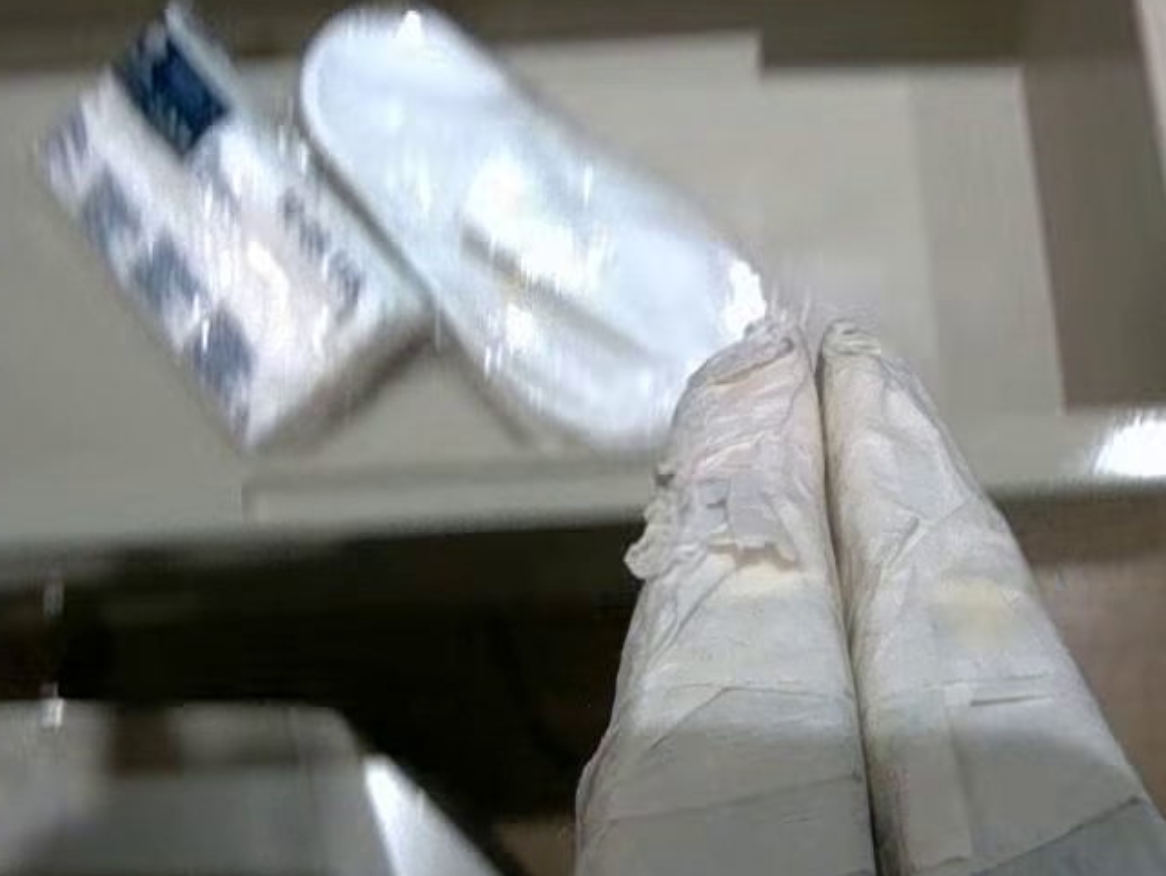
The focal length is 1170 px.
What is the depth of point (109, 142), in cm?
54.5
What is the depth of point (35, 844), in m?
0.64
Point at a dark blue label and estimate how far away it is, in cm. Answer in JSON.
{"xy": [169, 91], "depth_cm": 53.5}
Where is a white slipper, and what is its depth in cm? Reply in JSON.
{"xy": [589, 288], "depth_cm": 49.8}
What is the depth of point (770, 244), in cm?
54.4
